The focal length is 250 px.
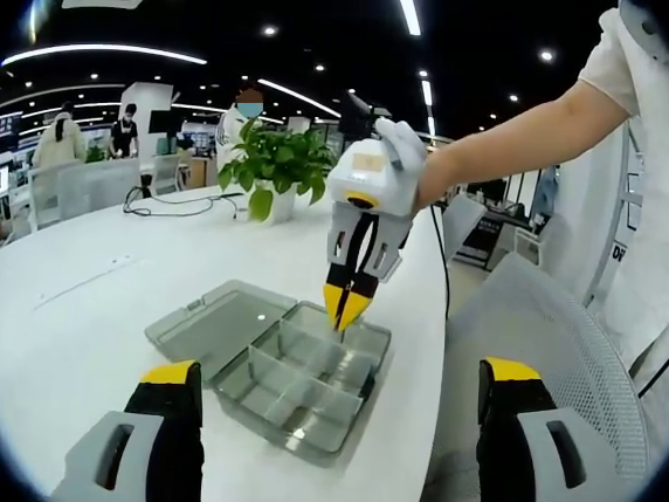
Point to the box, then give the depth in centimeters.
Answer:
(298,391), 19.7 centimeters

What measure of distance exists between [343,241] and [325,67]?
15.656 feet

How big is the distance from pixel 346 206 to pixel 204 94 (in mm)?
6123

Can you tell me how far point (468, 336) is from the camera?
29.6 centimetres

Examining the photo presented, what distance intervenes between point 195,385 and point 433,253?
0.699 metres

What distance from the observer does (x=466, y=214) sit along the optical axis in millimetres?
1144

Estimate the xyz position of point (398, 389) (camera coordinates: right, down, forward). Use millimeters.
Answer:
(70, 152, 235)

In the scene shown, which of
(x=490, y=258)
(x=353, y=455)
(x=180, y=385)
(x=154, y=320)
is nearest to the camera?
(x=180, y=385)

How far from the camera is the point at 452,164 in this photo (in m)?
0.242

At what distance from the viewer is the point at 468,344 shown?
28.3cm

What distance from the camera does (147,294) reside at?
0.999 ft

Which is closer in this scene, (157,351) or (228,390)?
(228,390)

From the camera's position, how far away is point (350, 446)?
166 mm

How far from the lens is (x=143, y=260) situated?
1.276ft

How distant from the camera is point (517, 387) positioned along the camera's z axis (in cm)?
6.0

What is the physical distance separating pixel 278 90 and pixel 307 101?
0.724 m

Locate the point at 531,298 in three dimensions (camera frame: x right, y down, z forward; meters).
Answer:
(0.240, 0.057, 0.225)
